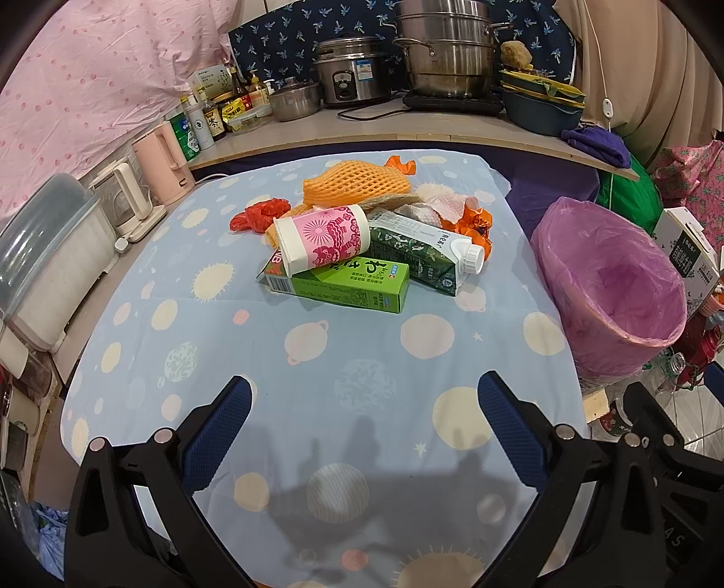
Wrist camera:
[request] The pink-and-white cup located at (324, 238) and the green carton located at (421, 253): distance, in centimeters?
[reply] 9.2cm.
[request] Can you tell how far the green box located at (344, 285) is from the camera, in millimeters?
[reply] 259mm.
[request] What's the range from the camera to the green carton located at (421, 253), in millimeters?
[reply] 259mm.
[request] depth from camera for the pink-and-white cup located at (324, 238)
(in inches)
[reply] 9.5in.
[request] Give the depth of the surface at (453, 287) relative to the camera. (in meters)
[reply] 0.262m.
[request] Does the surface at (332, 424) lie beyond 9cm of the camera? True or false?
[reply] True.
